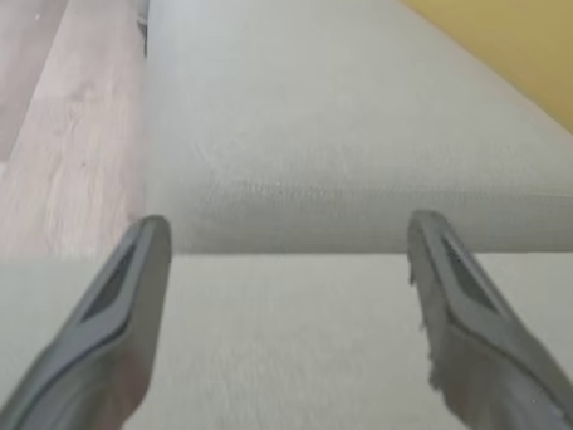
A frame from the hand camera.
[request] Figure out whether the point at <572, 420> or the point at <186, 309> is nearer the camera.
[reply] The point at <572, 420>.
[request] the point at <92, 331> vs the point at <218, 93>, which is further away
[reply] The point at <218, 93>.
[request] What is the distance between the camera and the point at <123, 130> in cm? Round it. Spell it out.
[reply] One hundred thirty-nine centimetres.
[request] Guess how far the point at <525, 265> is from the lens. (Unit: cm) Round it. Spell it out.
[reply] Fifty centimetres.
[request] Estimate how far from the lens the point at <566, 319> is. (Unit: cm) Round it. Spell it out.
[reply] Forty-three centimetres.
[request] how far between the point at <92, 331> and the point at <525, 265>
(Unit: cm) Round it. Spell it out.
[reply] Forty-eight centimetres.
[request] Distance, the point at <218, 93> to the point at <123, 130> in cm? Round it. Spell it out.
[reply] Seventy centimetres.
